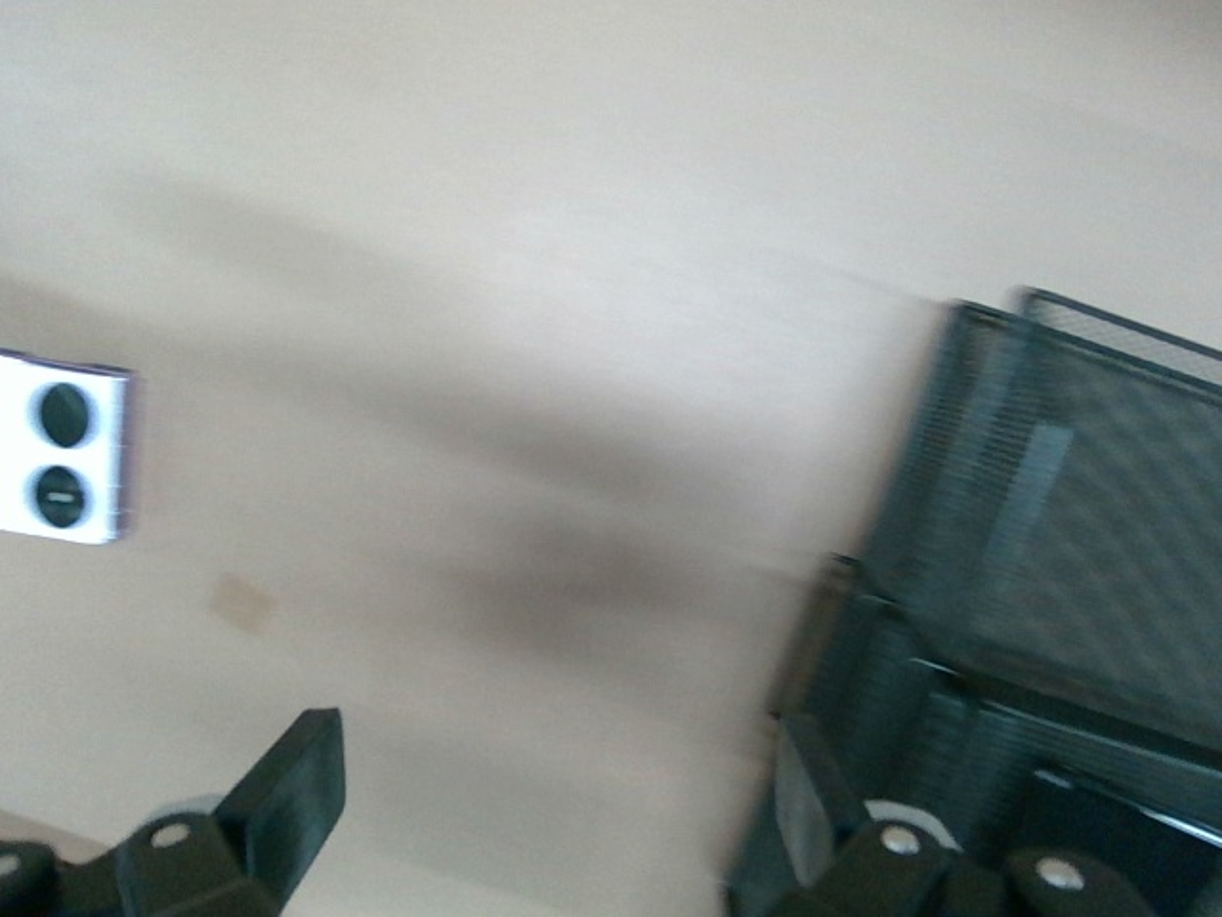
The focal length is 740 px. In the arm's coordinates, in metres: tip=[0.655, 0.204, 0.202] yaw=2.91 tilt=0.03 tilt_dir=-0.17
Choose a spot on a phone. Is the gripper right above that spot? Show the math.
Phone: pixel (1116, 833)
Where the gripper would land: (600, 532)
Gap right in the picture ~ 0.172 m
Gap up in the picture ~ -0.072 m
Picture right, in the arm's axes = (cos(yaw), sin(yaw)) = (cos(2.91), sin(2.91)) = (-0.973, 0.230)
Picture up, in the arm's axes = (-sin(yaw), cos(yaw)) = (-0.230, -0.973)
Move = gap right * picture right + gap up * picture up = 0.172 * (-0.973, 0.230) + (-0.072) * (-0.230, -0.973) = (-0.151, 0.110) m
New position = tip + move = (0.655, 0.204) + (-0.151, 0.110) = (0.504, 0.314) m
Length of the move = sqrt((-0.151)**2 + 0.110**2) = 0.187 m
Lined up (within 0.02 m)? 0.187 >= 0.02, so no
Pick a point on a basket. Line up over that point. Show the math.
Basket: pixel (1068, 554)
Where the gripper would land: (600, 532)
Gap right in the picture ~ 0.233 m
Gap up in the picture ~ -0.014 m
Picture right, in the arm's axes = (cos(yaw), sin(yaw)) = (cos(2.91), sin(2.91)) = (-0.973, 0.230)
Picture up, in the arm's axes = (-sin(yaw), cos(yaw)) = (-0.230, -0.973)
Move = gap right * picture right + gap up * picture up = 0.233 * (-0.973, 0.230) + (-0.014) * (-0.230, -0.973) = (-0.223, 0.067) m
New position = tip + move = (0.655, 0.204) + (-0.223, 0.067) = (0.432, 0.271) m
Length of the move = sqrt((-0.223)**2 + 0.067**2) = 0.233 m
Lined up to begin with (within 0.02 m)? 0.233 >= 0.02, so no
